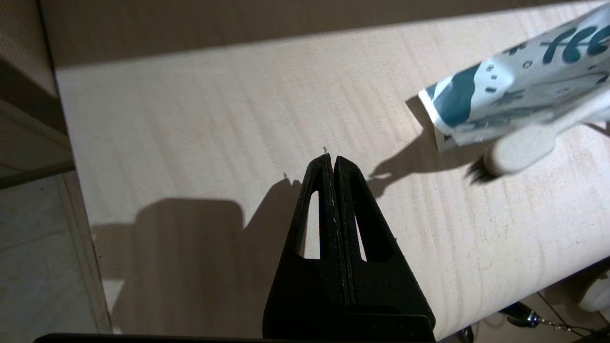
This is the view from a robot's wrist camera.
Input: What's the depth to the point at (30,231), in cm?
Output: 77 centimetres
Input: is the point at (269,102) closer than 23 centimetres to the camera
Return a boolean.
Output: true
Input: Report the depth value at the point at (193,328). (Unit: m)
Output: 0.15 metres
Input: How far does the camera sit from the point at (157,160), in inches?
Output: 6 inches
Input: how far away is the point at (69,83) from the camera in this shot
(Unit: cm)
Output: 15 centimetres
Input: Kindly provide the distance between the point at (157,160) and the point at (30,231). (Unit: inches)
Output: 35 inches
